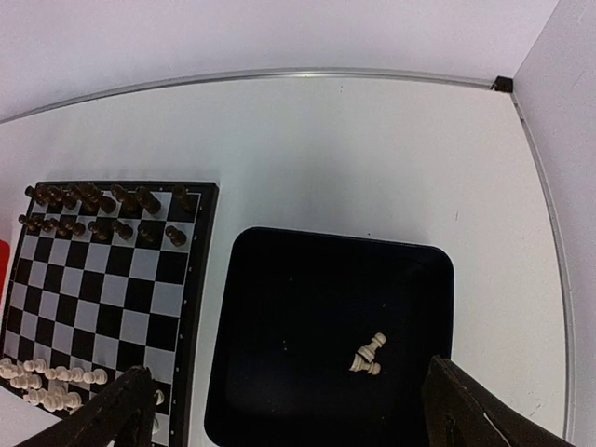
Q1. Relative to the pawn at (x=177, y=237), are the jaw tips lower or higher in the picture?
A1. Lower.

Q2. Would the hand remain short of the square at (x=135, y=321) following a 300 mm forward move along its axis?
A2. Nope.

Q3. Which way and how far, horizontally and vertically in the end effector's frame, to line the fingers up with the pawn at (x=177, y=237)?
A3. 106 mm left and 53 mm down.

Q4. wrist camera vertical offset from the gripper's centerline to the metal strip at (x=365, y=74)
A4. 95 mm up.

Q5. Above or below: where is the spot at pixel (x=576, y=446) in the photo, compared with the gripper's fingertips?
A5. Below.

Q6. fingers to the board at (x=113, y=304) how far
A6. 266 mm.

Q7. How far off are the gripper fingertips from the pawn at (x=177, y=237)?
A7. 230 mm.

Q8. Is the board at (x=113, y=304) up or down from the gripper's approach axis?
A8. Down.

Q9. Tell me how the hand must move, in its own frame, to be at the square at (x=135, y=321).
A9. 150 mm left, 122 mm down and 149 mm forward.

